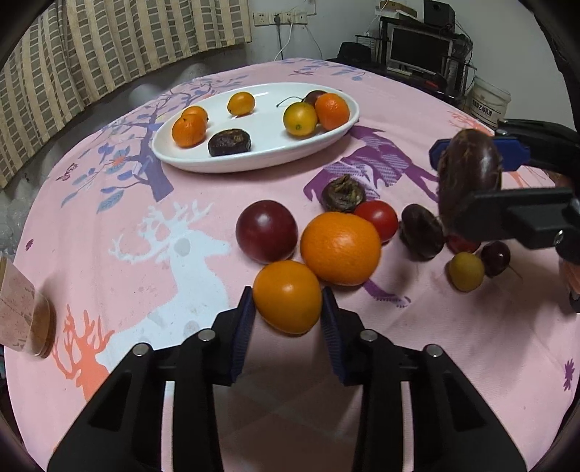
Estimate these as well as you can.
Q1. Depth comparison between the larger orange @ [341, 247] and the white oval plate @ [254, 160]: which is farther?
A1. The white oval plate.

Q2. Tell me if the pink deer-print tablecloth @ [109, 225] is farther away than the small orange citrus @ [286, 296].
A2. Yes.

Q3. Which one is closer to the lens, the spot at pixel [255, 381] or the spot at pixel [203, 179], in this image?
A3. The spot at pixel [255, 381].

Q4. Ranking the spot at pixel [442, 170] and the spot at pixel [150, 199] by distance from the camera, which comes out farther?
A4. The spot at pixel [150, 199].

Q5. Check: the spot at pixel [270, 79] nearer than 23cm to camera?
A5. No.

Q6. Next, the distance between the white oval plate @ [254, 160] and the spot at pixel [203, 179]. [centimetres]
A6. Approx. 6.4cm.

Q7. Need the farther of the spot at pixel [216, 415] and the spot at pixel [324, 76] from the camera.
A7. The spot at pixel [324, 76].

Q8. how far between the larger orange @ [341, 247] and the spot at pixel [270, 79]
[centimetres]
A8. Approx. 50.8cm.

